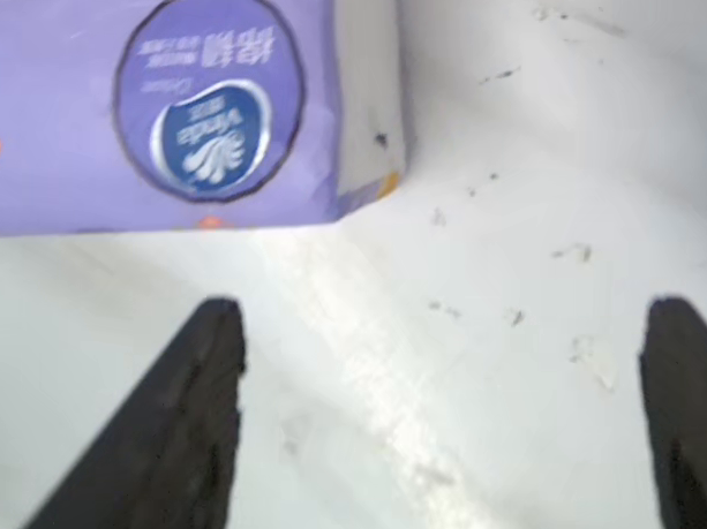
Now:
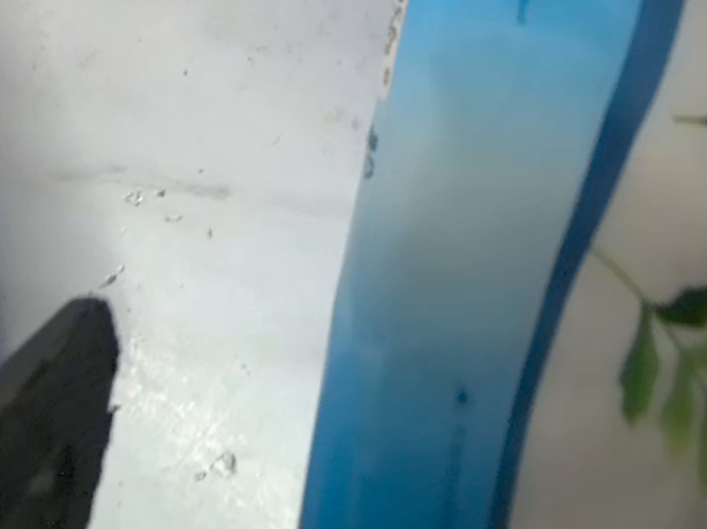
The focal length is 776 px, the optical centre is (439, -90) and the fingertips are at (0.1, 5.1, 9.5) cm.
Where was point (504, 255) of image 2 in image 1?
out of view
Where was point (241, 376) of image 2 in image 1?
[608, 186]
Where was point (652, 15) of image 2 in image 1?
out of view
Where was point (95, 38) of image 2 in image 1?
out of view
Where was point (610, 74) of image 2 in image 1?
out of view
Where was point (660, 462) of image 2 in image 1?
out of view
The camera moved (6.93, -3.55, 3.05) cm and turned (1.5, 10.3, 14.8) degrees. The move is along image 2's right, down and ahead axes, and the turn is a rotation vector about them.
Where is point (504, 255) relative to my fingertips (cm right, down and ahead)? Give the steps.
In image 1: out of view, so can't triangulate
Depth ≈ 9.0 cm
Right of the camera ≈ 0.8 cm
Down from the camera ≈ 3.7 cm
Offset = (right, down, depth) − fingertips = (0.8, 3.7, 9.0) − (0.1, 5.1, 9.5) = (0.7, -1.4, -0.5) cm
Between the fingers? maybe
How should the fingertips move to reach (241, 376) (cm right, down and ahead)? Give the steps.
In image 1: (608, 186)
Lens distortion: small
Without the rotation = (608, 186) rotated by (-1.5, -10.3, -14.8) degrees = (534, 166)
Disparity in x = 534 − 241 = 293 px
Pixels from centre = 534 − 439 = 95 px
Depth = (focal length × move right − pixels from centre × move ahead) ÷ disparity = (776 × 6.93 − 95 × 3.05) ÷ 293 = (5377.68 − 289.75) ÷ 293 = 5087.93 ÷ 293 = 17.4 cm
Right of the camera ≈ -4.4 cm
Down from the camera ≈ 9.8 cm
Offset = (right, down, depth) − fingertips = (-4.4, 9.8, 17.4) − (0.1, 5.1, 9.5) = (-4.5, 4.7, 7.9) cm
Between the fingers? no
